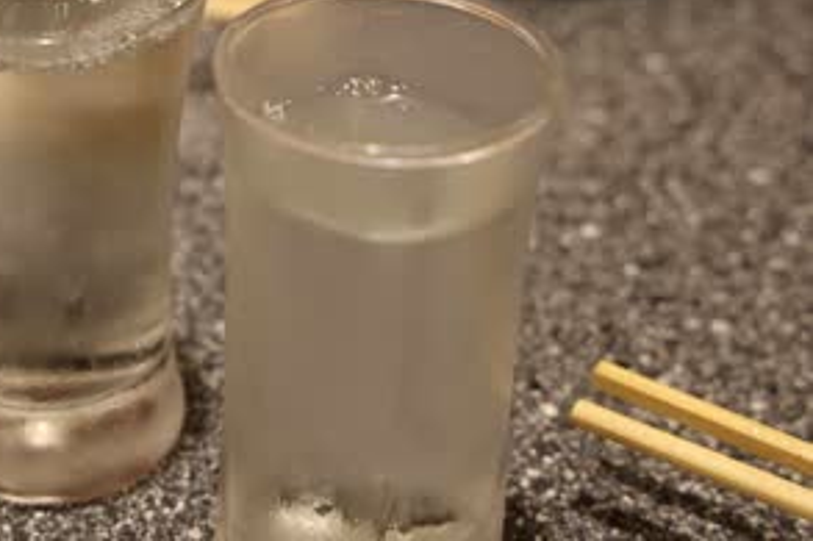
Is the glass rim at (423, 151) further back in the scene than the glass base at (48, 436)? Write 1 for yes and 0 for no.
0

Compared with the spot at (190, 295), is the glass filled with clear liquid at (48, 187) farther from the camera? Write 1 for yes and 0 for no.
0

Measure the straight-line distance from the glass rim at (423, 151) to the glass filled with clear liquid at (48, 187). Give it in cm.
7.8

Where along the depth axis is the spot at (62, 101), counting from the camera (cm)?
44.7

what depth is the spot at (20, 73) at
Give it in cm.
44.3

